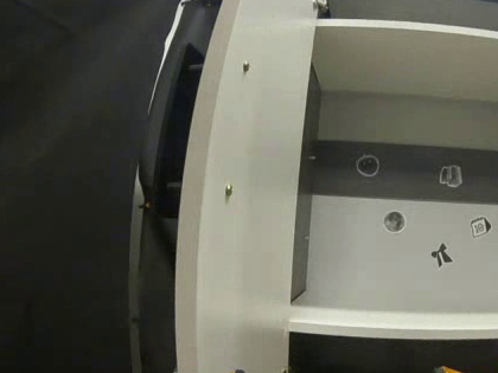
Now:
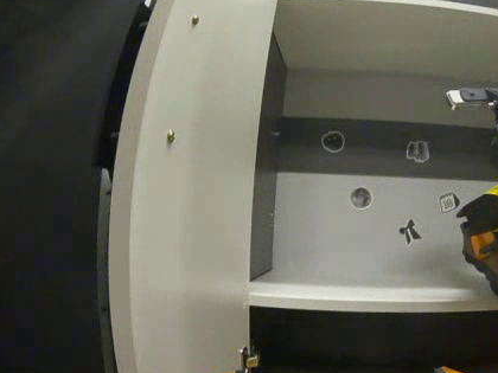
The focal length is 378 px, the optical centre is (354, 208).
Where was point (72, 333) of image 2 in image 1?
[102, 344]
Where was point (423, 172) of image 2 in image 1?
[456, 196]
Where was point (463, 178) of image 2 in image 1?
[494, 202]
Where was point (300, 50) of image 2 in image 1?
[335, 74]
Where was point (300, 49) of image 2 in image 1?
[335, 73]
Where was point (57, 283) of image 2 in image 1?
[89, 295]
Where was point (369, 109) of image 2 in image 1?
[404, 133]
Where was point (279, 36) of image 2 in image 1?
[316, 61]
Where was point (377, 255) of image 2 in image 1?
[409, 279]
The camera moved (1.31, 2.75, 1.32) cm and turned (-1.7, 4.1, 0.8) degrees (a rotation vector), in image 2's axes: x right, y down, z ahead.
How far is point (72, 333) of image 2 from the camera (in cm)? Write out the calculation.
Same point in image 1: (102, 344)
Lens distortion: too large to triangulate
Estimated depth: about 70.8 cm
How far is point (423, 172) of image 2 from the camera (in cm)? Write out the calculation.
Same point in image 1: (456, 196)
Lens distortion: too large to triangulate
Estimated depth: about 67.7 cm
